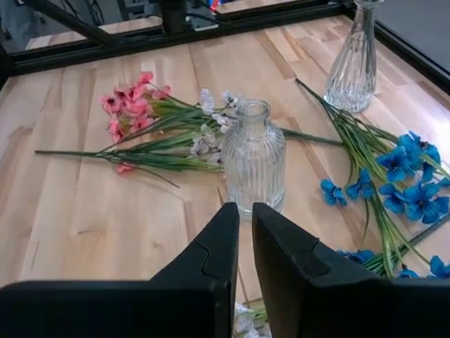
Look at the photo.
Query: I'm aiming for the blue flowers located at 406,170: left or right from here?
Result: right
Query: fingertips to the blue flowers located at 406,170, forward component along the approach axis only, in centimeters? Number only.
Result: 16.5
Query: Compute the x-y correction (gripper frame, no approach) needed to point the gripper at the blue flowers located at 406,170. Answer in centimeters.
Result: 16.3 to the right / 4.6 down
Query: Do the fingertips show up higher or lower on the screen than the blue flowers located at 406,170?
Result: lower
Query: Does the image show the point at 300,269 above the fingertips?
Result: no
